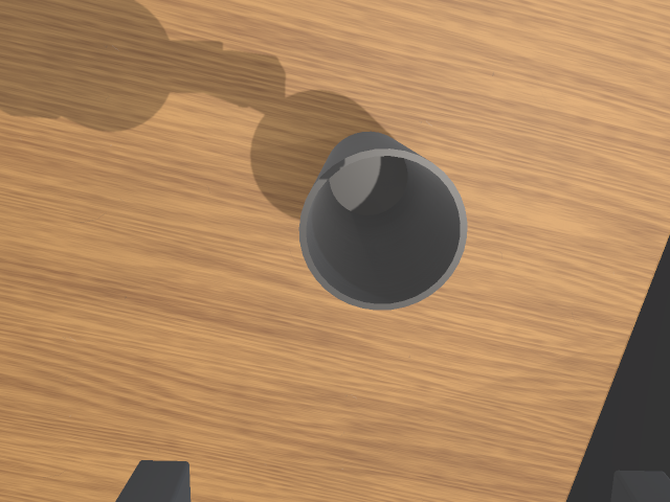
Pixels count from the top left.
Quick one: depth of the cup located at column 381, row 224? -> 417mm
distance from the cup located at column 381, row 224 to the surface at column 587, row 283? -> 135mm
Determine the additional camera distance of the surface at column 65, row 182 over the surface at column 445, row 195. -> 93mm
what is distance between the surface at column 445, row 195 and the surface at column 97, row 49 -> 207mm
What's the range from the camera to the surface at column 17, row 14? -> 401mm
If I drew a straight line from the surface at column 65, row 182 to the surface at column 17, row 14, how long would it be? -> 92mm
Please estimate how far the surface at column 242, row 59 lies from the surface at column 13, row 348. -> 223mm
camera to the surface at column 97, row 49 distance pls -> 407mm
